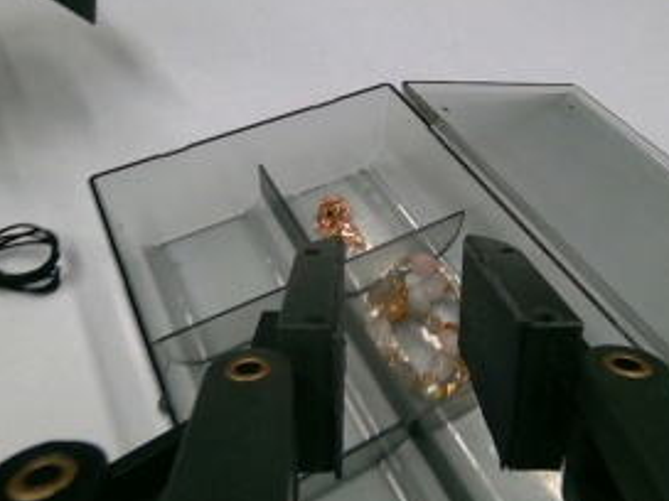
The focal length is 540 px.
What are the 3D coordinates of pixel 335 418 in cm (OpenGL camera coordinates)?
(0.0, -2.2, -6.9)

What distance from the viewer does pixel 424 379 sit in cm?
18.0

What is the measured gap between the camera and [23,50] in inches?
12.34

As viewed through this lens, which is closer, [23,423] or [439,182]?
[23,423]

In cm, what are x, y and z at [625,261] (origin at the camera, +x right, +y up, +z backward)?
(12.3, -0.5, -21.9)

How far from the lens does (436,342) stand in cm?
18.5

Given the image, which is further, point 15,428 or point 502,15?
point 502,15

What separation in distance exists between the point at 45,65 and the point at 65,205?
114 mm

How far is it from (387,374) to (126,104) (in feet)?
0.68

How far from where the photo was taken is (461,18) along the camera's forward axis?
1.112ft

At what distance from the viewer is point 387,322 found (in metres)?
0.19

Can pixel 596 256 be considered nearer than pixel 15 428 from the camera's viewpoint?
No

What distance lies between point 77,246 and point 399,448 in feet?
0.50

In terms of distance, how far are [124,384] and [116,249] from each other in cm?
5.2

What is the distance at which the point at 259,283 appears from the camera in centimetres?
21.3

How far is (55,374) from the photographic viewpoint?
0.629 ft

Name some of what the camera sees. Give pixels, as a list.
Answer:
- pearl-and-gold bracelet [409, 327]

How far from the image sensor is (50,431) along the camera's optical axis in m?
0.18
